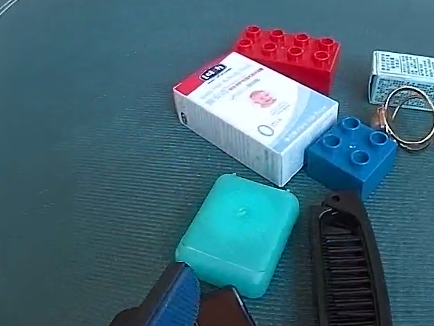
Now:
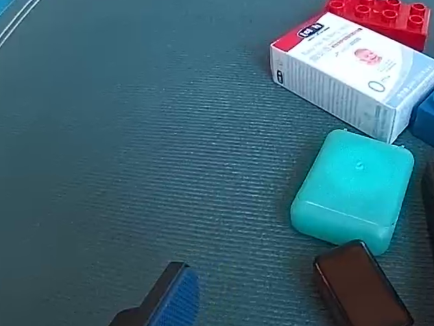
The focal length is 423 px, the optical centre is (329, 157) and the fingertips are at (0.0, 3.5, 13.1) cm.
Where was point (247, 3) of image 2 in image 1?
[169, 39]
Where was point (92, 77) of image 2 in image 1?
[21, 116]
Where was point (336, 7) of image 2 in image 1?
[243, 45]
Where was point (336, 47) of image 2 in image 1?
[233, 90]
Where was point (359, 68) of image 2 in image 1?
[252, 112]
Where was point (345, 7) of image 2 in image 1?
[253, 45]
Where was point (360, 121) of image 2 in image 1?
[253, 163]
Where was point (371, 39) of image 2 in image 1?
[270, 80]
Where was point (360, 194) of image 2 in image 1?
[240, 240]
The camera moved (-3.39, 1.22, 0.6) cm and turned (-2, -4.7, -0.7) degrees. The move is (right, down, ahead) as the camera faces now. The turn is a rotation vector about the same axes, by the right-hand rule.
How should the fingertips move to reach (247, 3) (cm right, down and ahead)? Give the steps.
Match in image 1: (169, 39)
Lens distortion: too large to triangulate
Estimated depth ~ 28.7 cm
Right of the camera ~ -5.9 cm
Down from the camera ~ -11.1 cm
From the fingertips = (right, down, depth) - fingertips = (-5.9, -11.1, 28.7) - (0.0, 3.5, 13.1) = (-5.9, -14.6, 15.6) cm
Between the fingers? no
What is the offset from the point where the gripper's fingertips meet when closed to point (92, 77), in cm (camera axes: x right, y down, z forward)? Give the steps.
Match in image 1: (21, 116)
Lens distortion: too large to triangulate
Estimated depth ~ 22.8 cm
Right of the camera ~ -14.6 cm
Down from the camera ~ -4.9 cm
From the fingertips = (right, down, depth) - fingertips = (-14.6, -4.9, 22.8) - (0.0, 3.5, 13.1) = (-14.6, -8.4, 9.7) cm
Between the fingers? no
